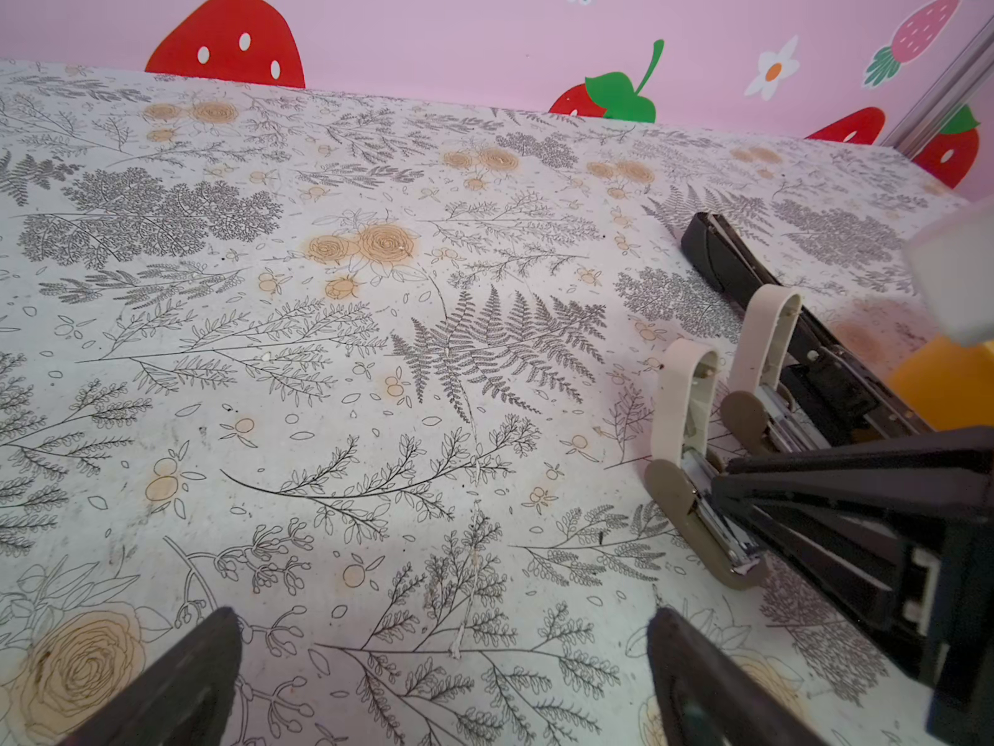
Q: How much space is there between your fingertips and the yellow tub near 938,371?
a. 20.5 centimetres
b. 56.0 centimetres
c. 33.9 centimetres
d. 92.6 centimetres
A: c.
